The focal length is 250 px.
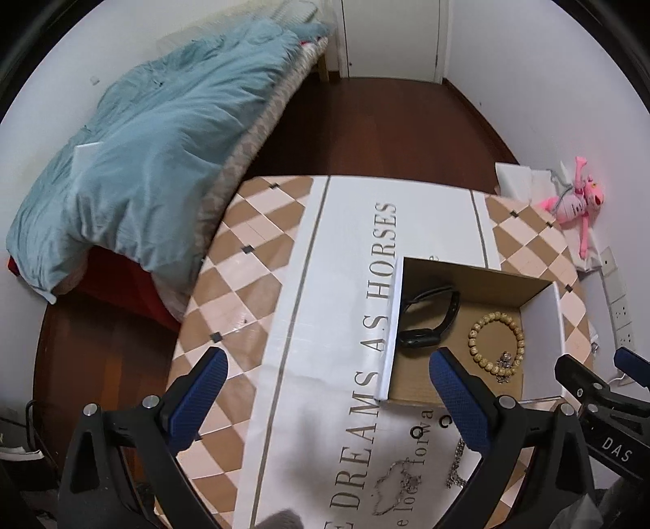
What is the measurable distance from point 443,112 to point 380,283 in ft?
5.66

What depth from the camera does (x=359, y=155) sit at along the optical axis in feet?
3.62

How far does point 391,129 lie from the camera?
47.59 inches

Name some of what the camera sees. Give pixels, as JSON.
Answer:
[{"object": "thin necklace", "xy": [396, 486]}]

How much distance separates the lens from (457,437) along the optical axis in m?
0.19

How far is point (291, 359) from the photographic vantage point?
24.5 centimetres

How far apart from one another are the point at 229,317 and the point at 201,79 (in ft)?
2.19

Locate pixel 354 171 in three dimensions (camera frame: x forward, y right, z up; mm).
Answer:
(1047, 128, 469)

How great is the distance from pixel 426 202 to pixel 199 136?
37.0 cm

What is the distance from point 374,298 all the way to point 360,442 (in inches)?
5.99

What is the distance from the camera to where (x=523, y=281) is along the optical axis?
193mm

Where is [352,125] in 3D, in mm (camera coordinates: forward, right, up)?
(1254, 152, 879)

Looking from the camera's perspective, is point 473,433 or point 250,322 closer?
point 473,433

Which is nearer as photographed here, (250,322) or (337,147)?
(250,322)

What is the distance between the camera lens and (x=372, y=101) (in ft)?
4.66

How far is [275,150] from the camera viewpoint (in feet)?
3.90

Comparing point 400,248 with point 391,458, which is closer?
point 391,458

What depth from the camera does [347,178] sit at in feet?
1.19
